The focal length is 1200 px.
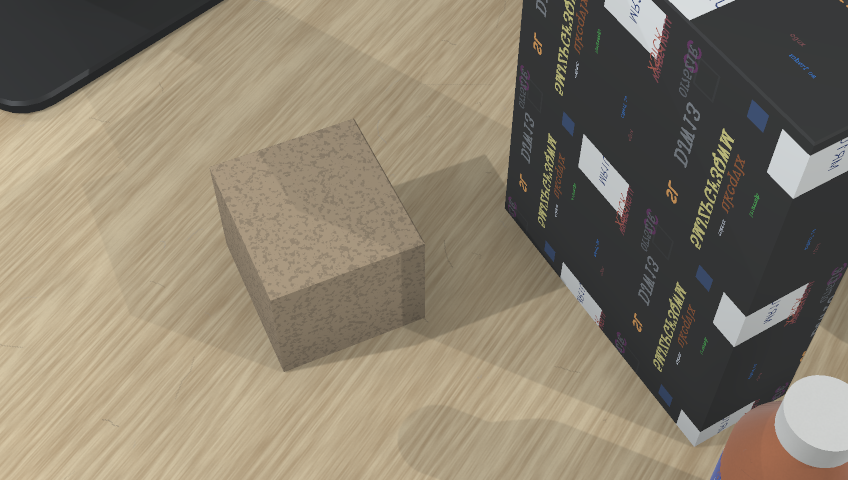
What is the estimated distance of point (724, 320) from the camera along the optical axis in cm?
48.1

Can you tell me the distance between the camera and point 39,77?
68.2cm

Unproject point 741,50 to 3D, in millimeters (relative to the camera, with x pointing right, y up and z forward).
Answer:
(108, 65, 409)

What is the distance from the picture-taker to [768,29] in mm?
415

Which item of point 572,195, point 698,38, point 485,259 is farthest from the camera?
point 485,259

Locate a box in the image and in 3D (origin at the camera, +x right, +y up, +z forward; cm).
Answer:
(321, 243), at (-4.7, -0.2, 54.6)

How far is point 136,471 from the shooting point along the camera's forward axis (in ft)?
1.799

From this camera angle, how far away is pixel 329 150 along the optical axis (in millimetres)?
579

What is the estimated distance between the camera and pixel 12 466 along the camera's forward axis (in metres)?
0.550

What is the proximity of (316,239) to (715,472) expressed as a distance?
0.662 feet

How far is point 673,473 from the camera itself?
548mm

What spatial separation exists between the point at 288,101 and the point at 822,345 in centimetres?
31.7

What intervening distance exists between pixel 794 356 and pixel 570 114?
0.484ft

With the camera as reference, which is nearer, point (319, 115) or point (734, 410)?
point (734, 410)

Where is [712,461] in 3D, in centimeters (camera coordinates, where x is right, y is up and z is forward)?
(13.2, -10.2, 55.1)

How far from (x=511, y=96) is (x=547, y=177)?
4.92 inches

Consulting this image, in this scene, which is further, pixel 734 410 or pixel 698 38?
pixel 734 410

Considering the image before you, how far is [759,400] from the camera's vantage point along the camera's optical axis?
1.824 feet
